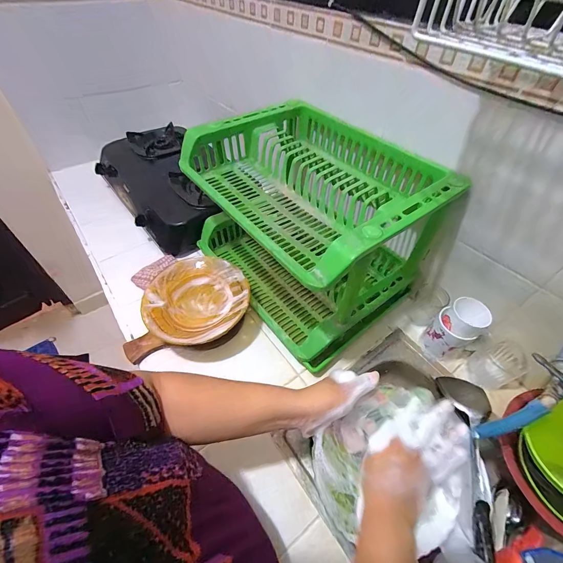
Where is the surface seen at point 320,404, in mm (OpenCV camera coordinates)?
(52, 163, 382)

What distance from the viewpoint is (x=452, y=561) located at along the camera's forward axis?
0.412 meters

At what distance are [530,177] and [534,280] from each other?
0.184m

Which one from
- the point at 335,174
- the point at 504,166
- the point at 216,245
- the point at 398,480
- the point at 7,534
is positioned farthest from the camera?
the point at 216,245

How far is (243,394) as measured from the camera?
0.375m

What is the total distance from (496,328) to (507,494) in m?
0.301

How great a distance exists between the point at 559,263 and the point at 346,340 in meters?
0.392

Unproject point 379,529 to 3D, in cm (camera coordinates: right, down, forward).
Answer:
(11.3, 28.5, 33.1)

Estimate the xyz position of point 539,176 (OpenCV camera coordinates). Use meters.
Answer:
(0.400, -0.163, 0.447)

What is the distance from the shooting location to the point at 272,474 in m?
0.505

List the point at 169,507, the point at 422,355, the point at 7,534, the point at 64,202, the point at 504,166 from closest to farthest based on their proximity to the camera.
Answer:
the point at 7,534 → the point at 169,507 → the point at 504,166 → the point at 422,355 → the point at 64,202

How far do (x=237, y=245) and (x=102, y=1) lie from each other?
2.913ft

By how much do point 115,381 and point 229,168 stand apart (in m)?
0.534

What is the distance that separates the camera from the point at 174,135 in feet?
3.740

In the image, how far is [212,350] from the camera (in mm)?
648

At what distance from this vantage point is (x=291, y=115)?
740 mm

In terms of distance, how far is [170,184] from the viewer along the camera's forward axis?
3.083 ft

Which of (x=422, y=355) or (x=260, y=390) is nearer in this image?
(x=260, y=390)

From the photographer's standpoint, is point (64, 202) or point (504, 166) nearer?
point (504, 166)

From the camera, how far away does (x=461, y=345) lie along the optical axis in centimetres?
61.4

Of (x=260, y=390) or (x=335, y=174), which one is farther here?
(x=335, y=174)

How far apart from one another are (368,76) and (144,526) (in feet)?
4.486

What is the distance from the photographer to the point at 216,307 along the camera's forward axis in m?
0.640
